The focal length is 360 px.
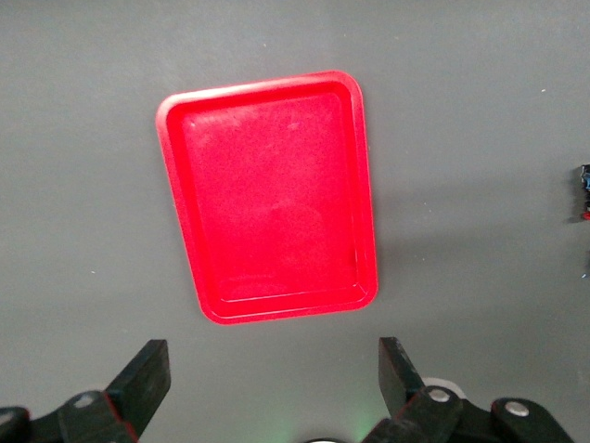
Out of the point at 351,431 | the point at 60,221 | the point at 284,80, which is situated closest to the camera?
the point at 284,80

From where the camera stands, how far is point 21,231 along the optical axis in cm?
53.3

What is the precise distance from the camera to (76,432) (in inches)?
3.52

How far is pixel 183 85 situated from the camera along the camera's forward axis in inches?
18.69

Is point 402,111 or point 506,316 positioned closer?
point 402,111

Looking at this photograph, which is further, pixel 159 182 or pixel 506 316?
pixel 506 316

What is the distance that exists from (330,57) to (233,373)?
0.51 meters

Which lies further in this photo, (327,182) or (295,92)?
(327,182)

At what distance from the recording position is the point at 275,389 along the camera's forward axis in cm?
60.8

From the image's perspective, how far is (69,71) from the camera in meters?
0.47

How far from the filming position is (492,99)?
1.563 feet

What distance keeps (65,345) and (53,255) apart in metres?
0.16

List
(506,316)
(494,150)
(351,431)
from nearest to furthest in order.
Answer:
(494,150)
(506,316)
(351,431)

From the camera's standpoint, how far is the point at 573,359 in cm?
58.8

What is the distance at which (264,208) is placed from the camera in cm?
52.1

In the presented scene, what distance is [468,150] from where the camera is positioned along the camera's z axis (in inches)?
19.51

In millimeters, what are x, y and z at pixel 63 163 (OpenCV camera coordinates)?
(-325, -81, 504)

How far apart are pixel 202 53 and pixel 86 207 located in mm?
275

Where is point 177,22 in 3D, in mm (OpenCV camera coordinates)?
(-148, -250, 454)

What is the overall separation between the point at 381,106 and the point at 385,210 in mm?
144

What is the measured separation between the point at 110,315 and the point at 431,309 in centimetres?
51.1

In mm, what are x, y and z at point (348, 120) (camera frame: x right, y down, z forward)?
(70, -133, 474)

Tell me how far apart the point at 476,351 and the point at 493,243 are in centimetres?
18.9
